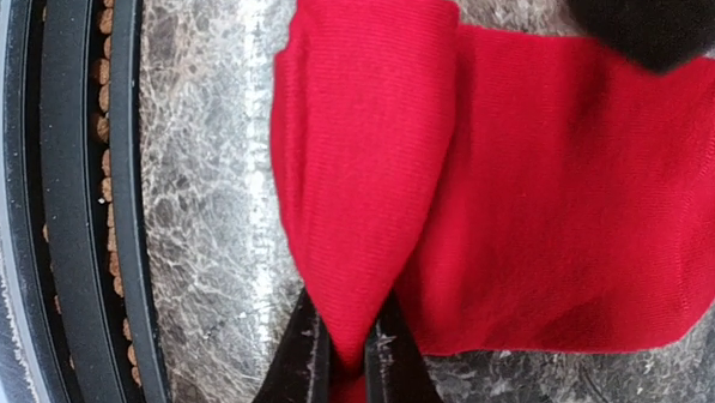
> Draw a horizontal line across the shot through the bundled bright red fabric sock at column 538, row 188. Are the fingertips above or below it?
Below
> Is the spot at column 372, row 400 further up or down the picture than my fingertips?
Down
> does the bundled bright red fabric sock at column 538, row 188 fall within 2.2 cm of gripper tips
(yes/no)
No
